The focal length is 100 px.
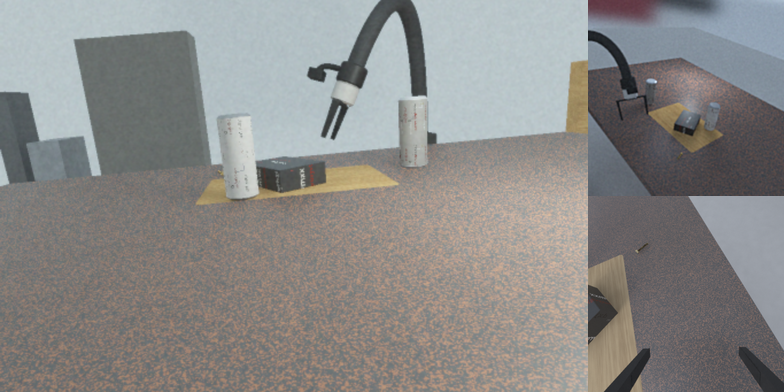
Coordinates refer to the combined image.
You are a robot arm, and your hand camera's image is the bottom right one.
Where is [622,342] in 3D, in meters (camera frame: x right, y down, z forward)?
(-0.117, 0.092, 0.197)

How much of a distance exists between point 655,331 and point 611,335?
9.1cm

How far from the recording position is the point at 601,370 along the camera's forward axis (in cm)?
18.8

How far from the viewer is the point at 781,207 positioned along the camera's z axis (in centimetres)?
99.4

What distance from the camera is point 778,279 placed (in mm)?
780

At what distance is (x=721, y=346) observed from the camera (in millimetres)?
159

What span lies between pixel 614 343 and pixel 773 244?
128.3 centimetres

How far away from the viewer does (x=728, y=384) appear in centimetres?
14.3

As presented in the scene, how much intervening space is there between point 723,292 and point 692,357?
0.12 meters

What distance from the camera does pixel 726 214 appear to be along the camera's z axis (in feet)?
3.66

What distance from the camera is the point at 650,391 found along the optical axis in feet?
0.53

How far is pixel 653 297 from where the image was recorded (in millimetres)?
215

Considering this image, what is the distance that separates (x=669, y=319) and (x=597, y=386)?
16.2 centimetres

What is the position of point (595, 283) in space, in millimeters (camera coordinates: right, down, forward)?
(-220, -26, 262)

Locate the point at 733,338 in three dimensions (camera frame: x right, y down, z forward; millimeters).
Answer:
(77, 72, 159)

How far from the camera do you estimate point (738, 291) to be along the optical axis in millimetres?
181
